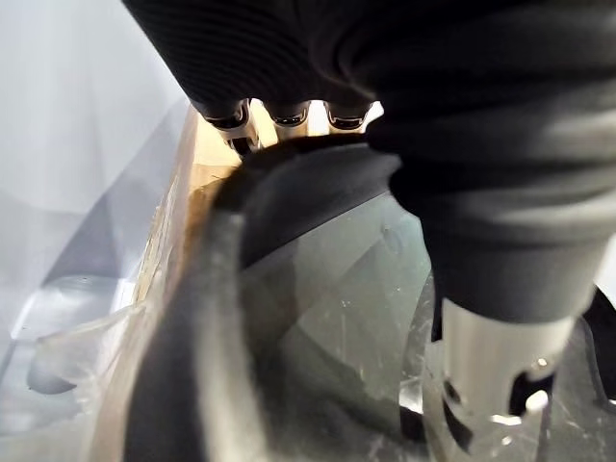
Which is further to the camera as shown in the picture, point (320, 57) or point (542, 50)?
point (320, 57)

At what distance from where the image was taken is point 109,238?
0.344 meters

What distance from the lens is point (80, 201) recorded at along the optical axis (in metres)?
0.303

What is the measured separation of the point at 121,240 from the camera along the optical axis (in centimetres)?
35.4

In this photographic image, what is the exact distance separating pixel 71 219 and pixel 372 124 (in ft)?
1.166

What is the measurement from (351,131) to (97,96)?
0.254 meters

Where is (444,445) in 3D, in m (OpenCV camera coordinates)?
(0.049, 0.075, 0.115)

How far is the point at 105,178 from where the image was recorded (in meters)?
0.304

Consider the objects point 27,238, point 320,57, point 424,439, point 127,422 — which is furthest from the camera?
point 27,238

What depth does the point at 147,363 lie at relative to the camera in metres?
0.090

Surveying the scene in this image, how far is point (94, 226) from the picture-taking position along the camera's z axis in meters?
0.326

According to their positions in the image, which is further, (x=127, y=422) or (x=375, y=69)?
(x=127, y=422)

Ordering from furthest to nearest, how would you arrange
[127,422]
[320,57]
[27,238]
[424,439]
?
[27,238] → [424,439] → [127,422] → [320,57]

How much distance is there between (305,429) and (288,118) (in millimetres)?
129

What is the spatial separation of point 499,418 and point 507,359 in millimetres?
21

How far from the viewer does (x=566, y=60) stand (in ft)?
0.131

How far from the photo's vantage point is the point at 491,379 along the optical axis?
6.9 centimetres

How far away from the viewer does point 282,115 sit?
12.4cm

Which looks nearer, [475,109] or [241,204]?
[475,109]

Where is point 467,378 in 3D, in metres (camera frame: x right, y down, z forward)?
(0.037, 0.031, 0.073)

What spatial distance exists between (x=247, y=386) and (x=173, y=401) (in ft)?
0.085

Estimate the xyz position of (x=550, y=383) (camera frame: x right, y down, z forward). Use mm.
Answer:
(54, 31, 69)

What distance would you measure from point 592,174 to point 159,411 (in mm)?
108
